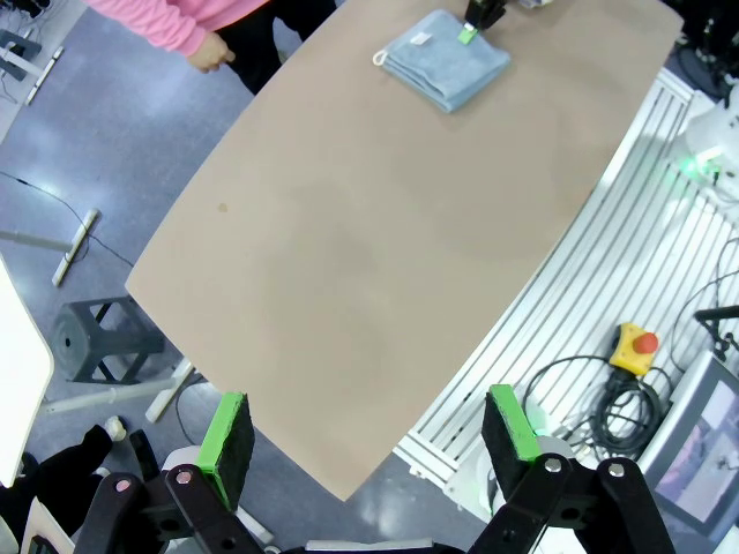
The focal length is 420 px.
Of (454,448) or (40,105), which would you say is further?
(40,105)

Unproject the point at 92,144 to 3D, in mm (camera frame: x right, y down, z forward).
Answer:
(-1574, -800, 1939)

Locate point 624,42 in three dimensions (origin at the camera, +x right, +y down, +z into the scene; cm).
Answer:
(50.0, -47.6, 61.3)

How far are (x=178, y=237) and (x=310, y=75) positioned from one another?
39.6 cm

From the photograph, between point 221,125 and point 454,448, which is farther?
point 221,125

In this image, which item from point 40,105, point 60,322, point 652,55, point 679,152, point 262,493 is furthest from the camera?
point 40,105

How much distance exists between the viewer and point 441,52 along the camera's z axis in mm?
655

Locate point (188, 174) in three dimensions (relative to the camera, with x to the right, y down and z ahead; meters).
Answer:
(-0.830, -0.509, 1.774)

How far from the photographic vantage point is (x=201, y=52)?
789mm

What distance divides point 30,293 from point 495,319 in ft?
8.589

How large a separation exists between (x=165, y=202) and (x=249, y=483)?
52.22 inches

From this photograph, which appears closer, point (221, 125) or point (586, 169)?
point (586, 169)

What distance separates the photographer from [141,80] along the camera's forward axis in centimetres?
191.3

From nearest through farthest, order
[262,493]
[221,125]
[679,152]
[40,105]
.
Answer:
[679,152] → [262,493] → [221,125] → [40,105]

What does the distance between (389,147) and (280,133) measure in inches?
8.12

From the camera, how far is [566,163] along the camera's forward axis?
0.620 metres

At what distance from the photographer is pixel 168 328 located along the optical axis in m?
0.729

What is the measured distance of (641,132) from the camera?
72.6cm

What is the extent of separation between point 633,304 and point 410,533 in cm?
128.8

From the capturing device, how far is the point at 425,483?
1493mm

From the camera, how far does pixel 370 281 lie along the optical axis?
2.180 ft

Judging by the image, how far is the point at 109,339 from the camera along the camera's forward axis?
143.4 centimetres

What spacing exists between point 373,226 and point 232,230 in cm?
25.5
